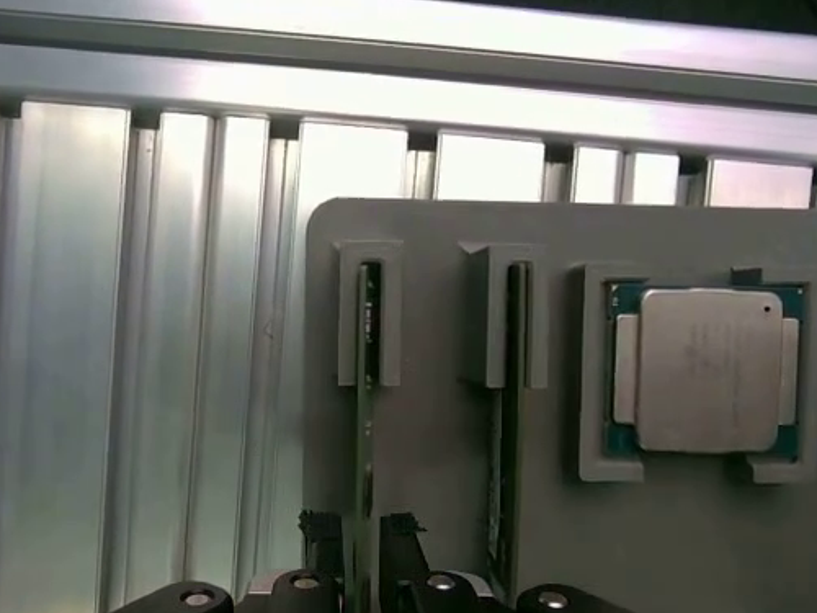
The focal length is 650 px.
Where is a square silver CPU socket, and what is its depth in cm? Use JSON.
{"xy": [706, 340], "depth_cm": 16.6}
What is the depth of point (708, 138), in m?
0.186
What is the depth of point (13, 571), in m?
0.187
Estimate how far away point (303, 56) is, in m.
0.185
